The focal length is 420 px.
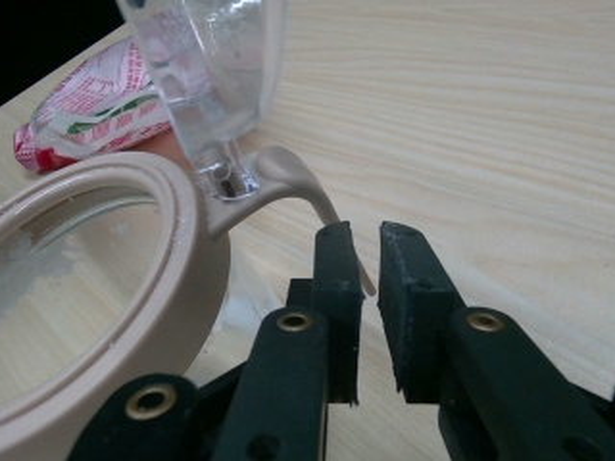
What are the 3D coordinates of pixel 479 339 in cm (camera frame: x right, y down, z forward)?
(2.7, 1.7, 6.5)

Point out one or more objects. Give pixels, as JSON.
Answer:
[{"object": "thin beige lever", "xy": [295, 183]}]

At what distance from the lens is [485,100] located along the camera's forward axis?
0.730 ft

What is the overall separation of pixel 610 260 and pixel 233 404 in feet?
0.508

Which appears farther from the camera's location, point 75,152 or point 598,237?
point 75,152

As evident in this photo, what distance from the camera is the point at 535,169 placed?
0.184m

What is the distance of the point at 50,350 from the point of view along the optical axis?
0.688 ft

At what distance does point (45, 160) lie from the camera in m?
0.298

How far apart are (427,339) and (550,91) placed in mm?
197

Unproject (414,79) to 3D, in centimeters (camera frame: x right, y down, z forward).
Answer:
(6.6, -9.3, 25.4)

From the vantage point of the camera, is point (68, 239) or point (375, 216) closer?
point (68, 239)

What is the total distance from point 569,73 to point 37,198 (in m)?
0.249

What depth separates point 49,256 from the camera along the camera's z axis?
0.129 meters

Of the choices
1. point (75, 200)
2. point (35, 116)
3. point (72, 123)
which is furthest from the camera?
point (35, 116)

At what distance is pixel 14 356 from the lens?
215mm

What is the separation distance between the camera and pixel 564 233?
6.33 inches

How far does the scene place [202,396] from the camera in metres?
0.063

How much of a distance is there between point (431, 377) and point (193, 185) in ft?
0.198
